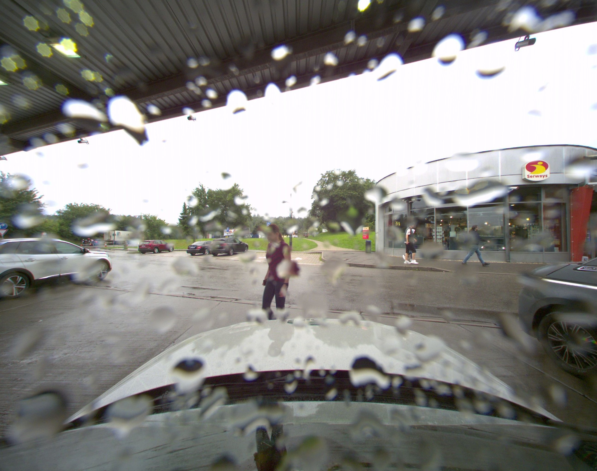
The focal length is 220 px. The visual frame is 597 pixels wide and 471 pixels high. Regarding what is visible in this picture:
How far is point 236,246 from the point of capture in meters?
21.5

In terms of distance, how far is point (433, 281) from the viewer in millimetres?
7321

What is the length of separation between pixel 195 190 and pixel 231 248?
141 feet

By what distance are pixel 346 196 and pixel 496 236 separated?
30.2 meters

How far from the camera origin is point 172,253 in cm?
2747

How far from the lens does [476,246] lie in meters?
10.0

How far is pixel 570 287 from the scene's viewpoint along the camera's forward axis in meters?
2.41

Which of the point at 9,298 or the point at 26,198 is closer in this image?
the point at 9,298

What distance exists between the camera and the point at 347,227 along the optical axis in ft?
163

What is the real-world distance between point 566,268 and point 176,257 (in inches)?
879

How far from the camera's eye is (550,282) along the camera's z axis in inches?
103

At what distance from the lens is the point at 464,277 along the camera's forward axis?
8.02m

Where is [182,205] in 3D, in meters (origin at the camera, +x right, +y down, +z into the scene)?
(-25.61, -6.08, 47.71)

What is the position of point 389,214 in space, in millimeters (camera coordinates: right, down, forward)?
(6486, -1439, 16773)

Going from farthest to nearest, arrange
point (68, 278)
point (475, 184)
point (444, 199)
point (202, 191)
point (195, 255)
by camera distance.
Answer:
point (202, 191) → point (195, 255) → point (444, 199) → point (475, 184) → point (68, 278)

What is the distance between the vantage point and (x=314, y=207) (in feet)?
146

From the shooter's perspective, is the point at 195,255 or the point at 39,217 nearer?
the point at 195,255

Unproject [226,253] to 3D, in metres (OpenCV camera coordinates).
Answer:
(-6.96, 1.72, 20.30)

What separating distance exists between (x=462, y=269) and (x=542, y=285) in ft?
25.5

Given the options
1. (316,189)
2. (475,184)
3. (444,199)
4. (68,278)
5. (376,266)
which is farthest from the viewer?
(316,189)

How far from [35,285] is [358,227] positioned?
39.7 meters

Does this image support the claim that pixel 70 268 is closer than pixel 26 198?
Yes

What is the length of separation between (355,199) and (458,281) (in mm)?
36540
